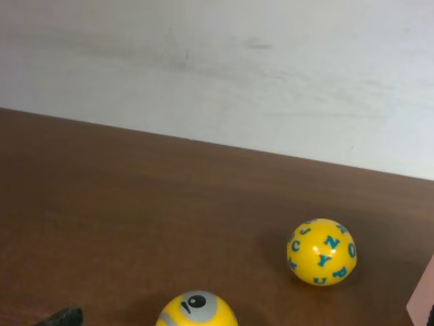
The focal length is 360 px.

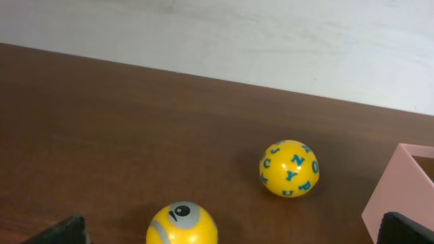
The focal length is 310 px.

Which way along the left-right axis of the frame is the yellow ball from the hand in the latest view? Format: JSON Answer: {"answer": "right"}
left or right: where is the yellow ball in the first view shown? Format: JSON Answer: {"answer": "right"}
